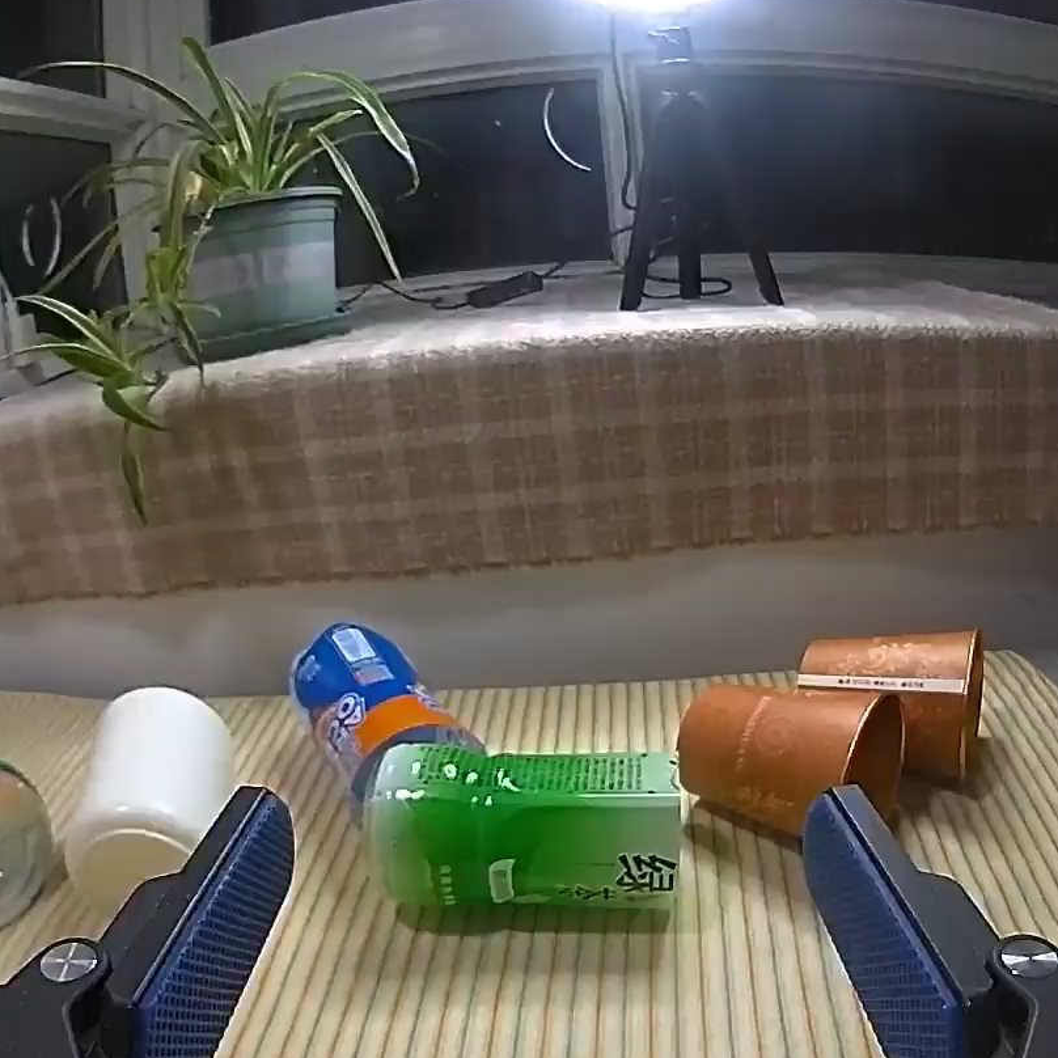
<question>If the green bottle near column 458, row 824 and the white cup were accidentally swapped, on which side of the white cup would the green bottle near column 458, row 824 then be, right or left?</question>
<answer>Left.</answer>
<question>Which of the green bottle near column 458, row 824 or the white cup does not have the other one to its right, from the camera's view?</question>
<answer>The green bottle.</answer>
